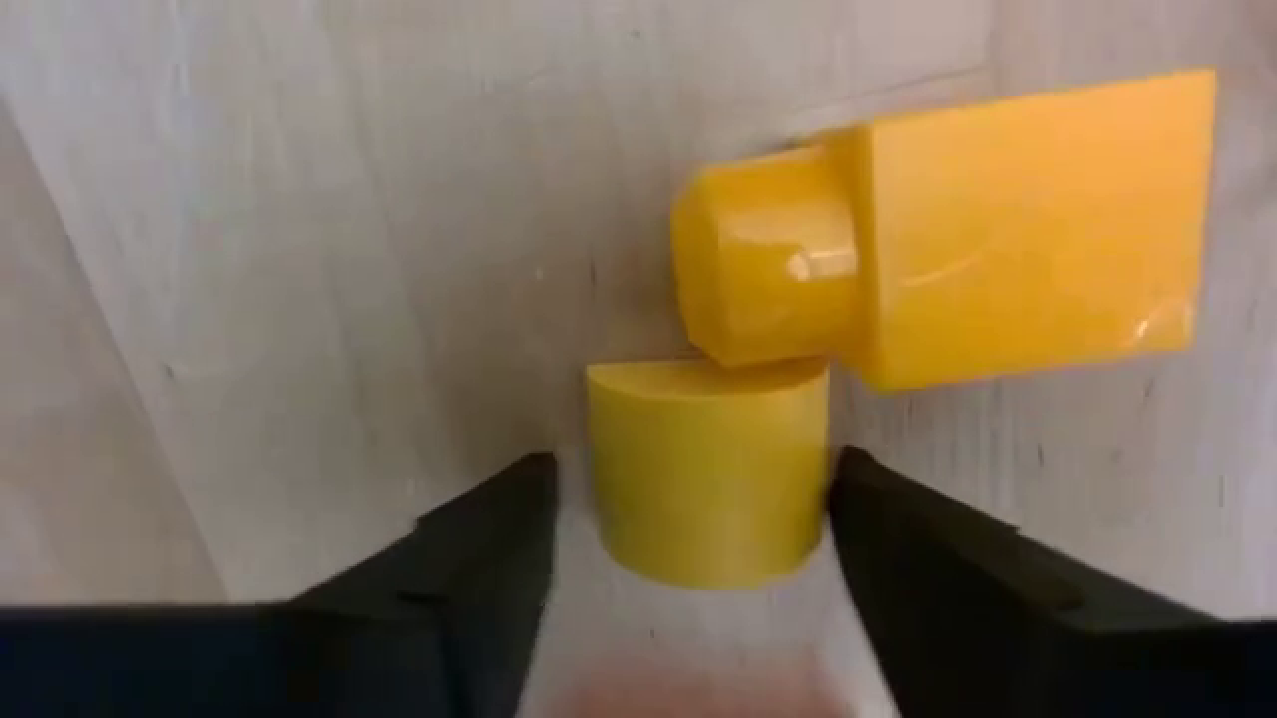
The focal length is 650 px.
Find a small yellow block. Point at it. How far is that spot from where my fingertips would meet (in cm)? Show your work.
Where the fingertips would meet: at (704, 472), depth ≈ 10.9 cm
Small yellow block: at (703, 479), depth ≈ 8.2 cm
Ahead = object depth - fingertip depth = 8.2 - 10.9 = -2.7 cm
Right of the fingertips ≈ -0.3 cm
Down from the fingertips ≈ -0.4 cm
Total distance = √(ahead² + right² + down²) = √((-2.7)² + (-0.3)² + (-0.4)²) = 2.7 cm
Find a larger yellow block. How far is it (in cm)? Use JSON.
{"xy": [1018, 222], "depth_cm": 6.6}
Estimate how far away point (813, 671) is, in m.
0.122
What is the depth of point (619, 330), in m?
0.102
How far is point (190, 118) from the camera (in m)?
0.090
